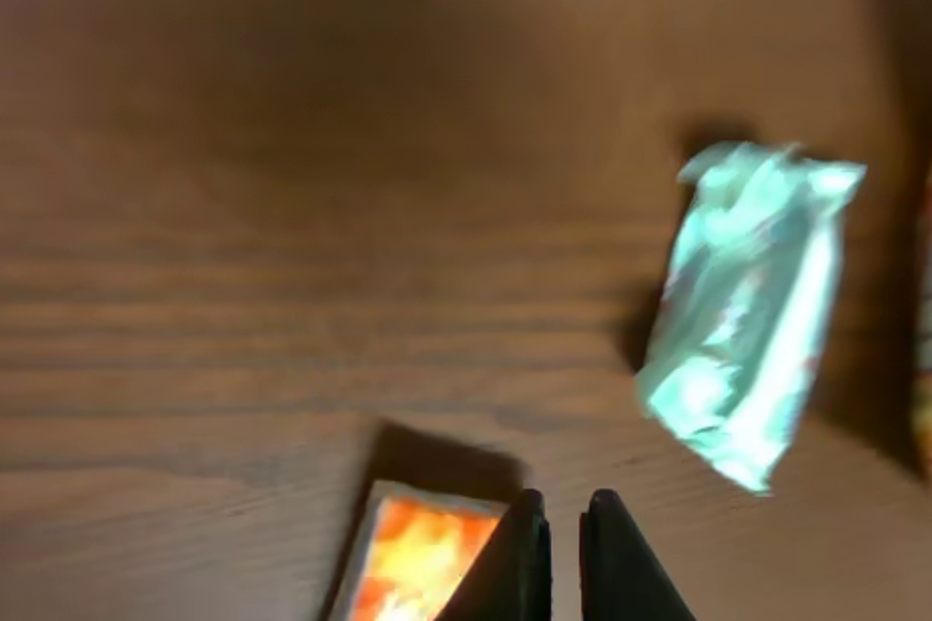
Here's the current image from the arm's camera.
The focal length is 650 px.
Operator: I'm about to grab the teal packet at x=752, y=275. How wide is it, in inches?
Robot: 2.1in
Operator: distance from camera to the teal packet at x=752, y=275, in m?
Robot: 0.218m
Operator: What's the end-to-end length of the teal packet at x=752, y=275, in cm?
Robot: 10.9cm
